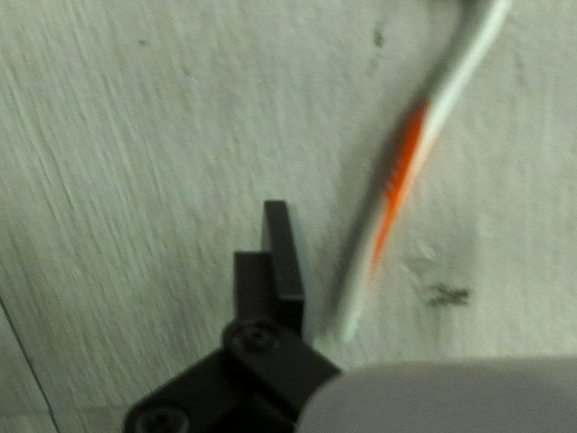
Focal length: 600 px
From the viewpoint of this photo, the point at (x=454, y=225) is 21.3 centimeters away.
Judging by eye, the white-and-orange toothbrush at (x=473, y=53) is 18.8 centimeters from the camera.
From the camera's viewpoint, the farther of the point at (x=427, y=357) and the point at (x=256, y=11) is the point at (x=427, y=357).
